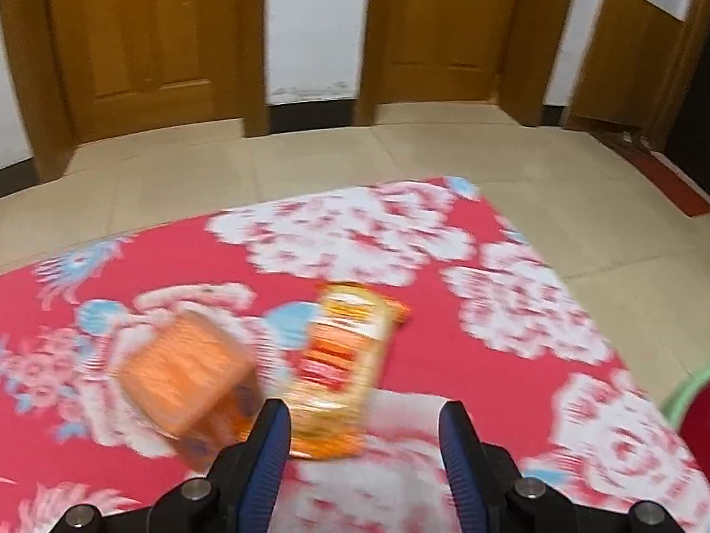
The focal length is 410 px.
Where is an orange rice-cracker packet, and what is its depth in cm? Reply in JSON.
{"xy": [350, 331], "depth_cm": 20.0}
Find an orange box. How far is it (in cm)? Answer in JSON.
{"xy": [194, 380], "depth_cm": 14.8}
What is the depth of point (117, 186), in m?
1.220
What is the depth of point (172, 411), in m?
0.139
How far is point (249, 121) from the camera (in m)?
1.434
